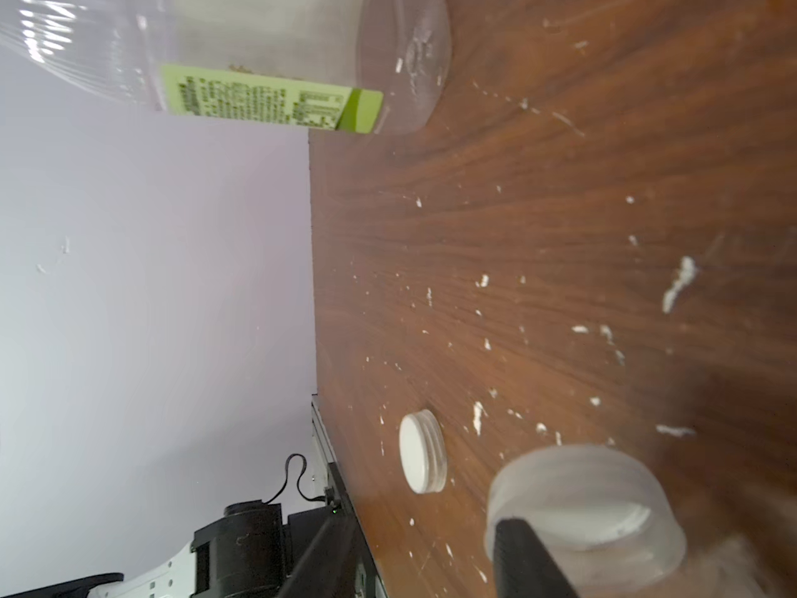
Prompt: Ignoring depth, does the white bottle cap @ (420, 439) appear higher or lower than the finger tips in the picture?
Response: Higher.

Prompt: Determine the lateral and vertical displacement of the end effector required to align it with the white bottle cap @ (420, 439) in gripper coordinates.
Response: Right: 0.7 cm, down: 7.1 cm.

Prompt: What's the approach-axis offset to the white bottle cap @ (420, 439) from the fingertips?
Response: 10.6 cm.

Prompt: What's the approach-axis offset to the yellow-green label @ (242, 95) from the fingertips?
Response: 13.6 cm.

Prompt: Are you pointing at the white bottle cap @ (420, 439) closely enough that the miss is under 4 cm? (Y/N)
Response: N.

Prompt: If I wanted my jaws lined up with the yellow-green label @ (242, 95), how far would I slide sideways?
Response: Left: 7.2 cm.

